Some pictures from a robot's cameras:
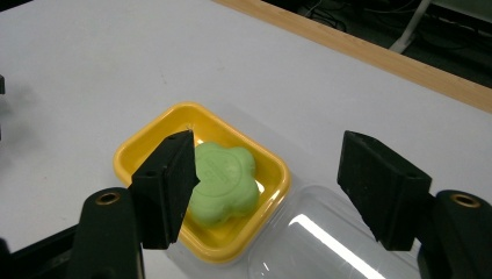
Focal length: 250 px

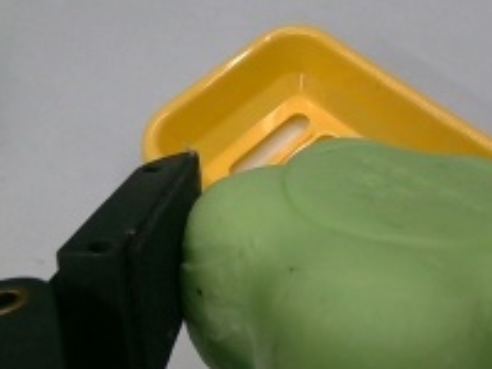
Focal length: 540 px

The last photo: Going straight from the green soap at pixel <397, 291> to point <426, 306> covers 0.4 cm.
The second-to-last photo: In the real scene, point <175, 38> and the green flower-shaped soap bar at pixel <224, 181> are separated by 26.1 cm, point to point.
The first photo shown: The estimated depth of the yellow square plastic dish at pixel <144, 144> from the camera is 22.1 cm.
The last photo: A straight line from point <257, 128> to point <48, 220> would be 9.6 cm long.
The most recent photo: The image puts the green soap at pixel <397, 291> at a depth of 6.1 cm.
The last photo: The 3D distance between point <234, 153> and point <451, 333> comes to 17.8 cm.
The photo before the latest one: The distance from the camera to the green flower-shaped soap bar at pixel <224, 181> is 17.8 cm.
